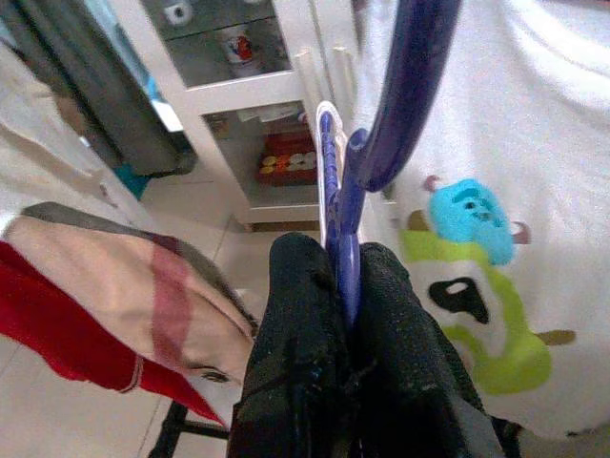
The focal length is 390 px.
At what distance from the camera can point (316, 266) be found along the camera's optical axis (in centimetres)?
7.5

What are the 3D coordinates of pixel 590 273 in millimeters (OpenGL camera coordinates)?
(197, -33, -262)

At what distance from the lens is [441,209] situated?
33.2 cm

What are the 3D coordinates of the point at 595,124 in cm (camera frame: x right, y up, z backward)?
(15.6, 5.4, -20.4)

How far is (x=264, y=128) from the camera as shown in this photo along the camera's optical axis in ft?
3.172

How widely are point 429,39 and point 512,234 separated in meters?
0.294

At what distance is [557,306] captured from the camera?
301 millimetres

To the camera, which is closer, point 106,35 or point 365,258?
point 365,258

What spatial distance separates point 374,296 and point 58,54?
1.300 metres

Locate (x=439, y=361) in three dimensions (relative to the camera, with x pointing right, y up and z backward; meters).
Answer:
(0.022, -0.021, -0.061)

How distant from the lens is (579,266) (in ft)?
0.871

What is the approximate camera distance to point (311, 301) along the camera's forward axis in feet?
0.216

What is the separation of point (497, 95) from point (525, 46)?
0.040 m

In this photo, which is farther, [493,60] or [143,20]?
[143,20]

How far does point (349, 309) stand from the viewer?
0.073 metres

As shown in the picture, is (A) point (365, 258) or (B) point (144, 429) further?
(B) point (144, 429)

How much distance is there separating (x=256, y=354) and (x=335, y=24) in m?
0.687

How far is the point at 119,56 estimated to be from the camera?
3.592ft

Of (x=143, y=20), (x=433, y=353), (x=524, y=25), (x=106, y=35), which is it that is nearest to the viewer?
(x=433, y=353)

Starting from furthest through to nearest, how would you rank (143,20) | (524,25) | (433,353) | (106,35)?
(106,35) → (143,20) → (524,25) → (433,353)

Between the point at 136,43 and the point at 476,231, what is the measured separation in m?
0.744

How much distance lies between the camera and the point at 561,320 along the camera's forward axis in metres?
0.306
